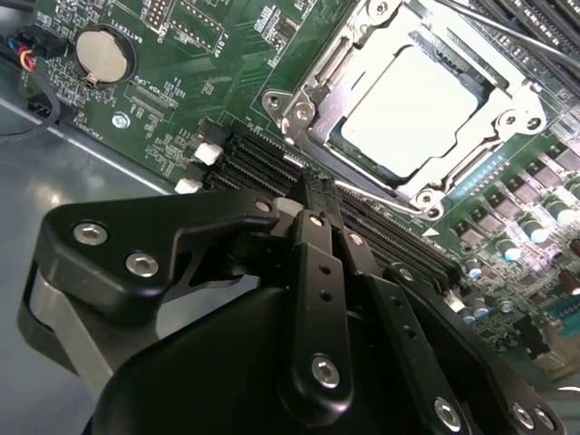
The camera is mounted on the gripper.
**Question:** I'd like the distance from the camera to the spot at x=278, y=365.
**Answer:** roughly 6.6 cm

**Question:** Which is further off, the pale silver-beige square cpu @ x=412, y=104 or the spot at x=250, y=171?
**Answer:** the spot at x=250, y=171

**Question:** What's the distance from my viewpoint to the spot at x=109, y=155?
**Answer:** roughly 16.7 cm

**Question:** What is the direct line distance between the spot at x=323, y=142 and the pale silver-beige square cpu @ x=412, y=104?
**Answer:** roughly 3.8 cm

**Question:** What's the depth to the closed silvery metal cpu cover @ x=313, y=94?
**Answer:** roughly 14.4 cm

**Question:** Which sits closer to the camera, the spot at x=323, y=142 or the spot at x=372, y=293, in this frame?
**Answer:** the spot at x=372, y=293

